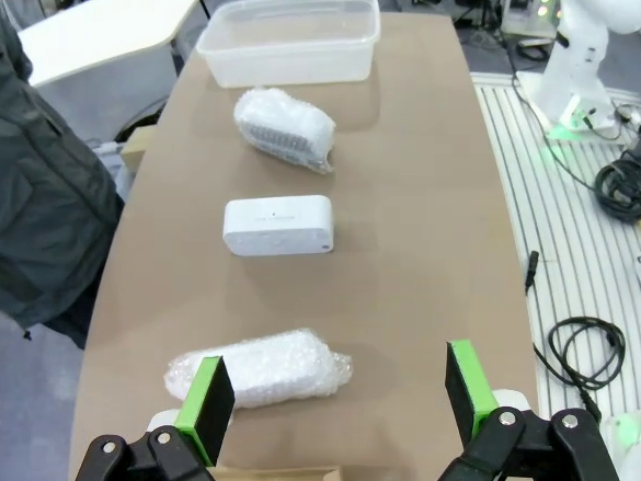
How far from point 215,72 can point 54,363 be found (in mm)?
1490

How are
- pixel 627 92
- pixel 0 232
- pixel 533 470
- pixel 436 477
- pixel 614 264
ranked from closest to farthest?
pixel 533 470
pixel 436 477
pixel 0 232
pixel 614 264
pixel 627 92

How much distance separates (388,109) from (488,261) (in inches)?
12.44

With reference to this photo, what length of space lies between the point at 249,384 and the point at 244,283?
0.170 meters

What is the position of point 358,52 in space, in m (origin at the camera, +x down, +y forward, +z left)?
(-0.317, 0.619, -0.063)

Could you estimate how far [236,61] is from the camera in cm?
65.0

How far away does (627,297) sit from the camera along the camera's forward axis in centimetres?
56.7

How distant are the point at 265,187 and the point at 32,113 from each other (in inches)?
15.91

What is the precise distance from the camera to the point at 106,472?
76 mm

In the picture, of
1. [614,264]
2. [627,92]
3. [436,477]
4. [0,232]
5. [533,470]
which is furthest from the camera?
[627,92]

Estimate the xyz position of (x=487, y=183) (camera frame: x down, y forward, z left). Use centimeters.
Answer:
(-8.6, 55.7, -24.8)

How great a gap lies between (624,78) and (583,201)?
2.063 metres

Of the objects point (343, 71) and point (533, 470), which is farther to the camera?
point (343, 71)

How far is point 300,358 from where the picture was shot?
377 mm

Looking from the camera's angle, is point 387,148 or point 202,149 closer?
point 387,148

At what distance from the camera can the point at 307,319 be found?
1.577ft

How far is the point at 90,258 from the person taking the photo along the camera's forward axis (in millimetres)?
644

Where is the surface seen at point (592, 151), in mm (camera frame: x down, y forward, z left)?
(-203, 734, -608)

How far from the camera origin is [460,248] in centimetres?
50.8

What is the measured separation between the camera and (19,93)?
0.458 m

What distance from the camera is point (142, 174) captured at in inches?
25.07

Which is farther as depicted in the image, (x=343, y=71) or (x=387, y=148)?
(x=343, y=71)

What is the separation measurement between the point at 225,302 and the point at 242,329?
0.045 m
